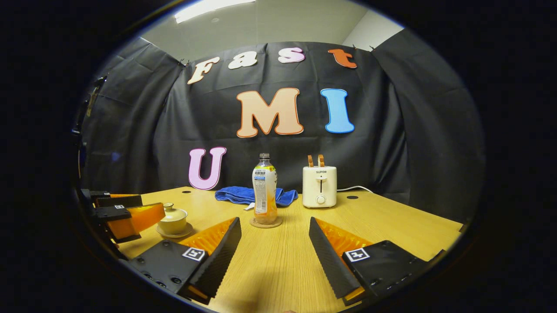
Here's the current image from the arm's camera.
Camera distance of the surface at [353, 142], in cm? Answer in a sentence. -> The camera is separated from the surface at [353, 142] by 66.6 cm.
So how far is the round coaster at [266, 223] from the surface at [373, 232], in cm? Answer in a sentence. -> Between the round coaster at [266, 223] and the surface at [373, 232], the distance is 30.2 cm.
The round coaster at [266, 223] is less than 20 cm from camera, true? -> nope
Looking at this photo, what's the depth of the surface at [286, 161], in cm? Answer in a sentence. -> From the lens, the surface at [286, 161] is about 75.1 cm away.
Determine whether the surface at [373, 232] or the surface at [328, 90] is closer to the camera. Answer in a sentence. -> Comparing the surface at [373, 232] and the surface at [328, 90], the smaller distance from the camera belongs to the surface at [373, 232].
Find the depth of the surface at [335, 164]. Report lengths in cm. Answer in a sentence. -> In this image, the depth of the surface at [335, 164] is roughly 69.3 cm.
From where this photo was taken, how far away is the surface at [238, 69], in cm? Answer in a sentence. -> Seen from the camera, the surface at [238, 69] lies at a depth of 78.6 cm.
